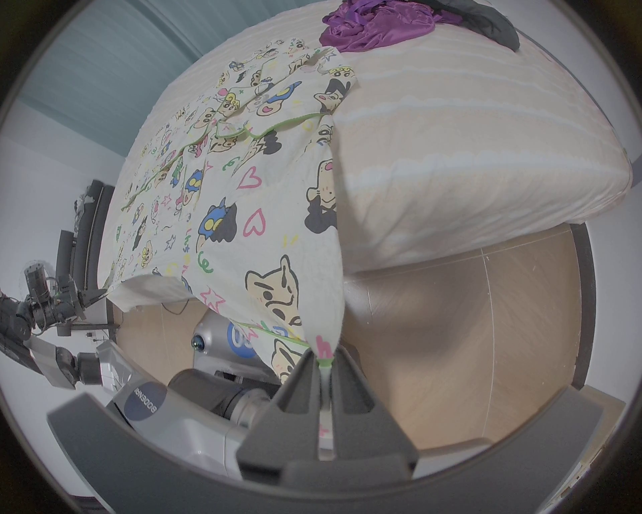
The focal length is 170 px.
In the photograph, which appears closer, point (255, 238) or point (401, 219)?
point (255, 238)

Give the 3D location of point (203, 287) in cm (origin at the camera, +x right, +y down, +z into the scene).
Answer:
(-9.5, 2.5, 12.2)

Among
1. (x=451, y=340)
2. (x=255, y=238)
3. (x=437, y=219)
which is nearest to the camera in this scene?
(x=255, y=238)

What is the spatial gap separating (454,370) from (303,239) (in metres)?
0.625

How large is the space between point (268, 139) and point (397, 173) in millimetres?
112

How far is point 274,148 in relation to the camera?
121 mm

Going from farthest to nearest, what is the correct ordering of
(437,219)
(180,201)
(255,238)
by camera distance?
(180,201) → (437,219) → (255,238)

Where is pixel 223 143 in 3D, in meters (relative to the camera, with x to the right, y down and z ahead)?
(-0.115, -0.135, 0.166)

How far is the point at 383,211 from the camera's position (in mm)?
143

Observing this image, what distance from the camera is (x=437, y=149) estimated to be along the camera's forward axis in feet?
0.388

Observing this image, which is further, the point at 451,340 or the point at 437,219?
the point at 451,340

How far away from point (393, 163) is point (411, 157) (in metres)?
0.017

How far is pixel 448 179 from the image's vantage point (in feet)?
0.392

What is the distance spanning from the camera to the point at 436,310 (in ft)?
1.467

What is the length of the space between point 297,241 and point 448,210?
13.9 centimetres

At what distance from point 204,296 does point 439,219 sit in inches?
8.67

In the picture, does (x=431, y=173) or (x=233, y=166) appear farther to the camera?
(x=233, y=166)

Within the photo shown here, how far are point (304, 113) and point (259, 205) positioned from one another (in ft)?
0.315

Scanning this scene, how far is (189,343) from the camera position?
2.250 feet

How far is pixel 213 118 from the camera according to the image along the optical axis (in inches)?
7.91

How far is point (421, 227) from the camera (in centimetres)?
15.5

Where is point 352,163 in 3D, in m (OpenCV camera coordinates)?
(0.028, -0.081, 0.137)

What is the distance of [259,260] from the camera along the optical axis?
0.107m
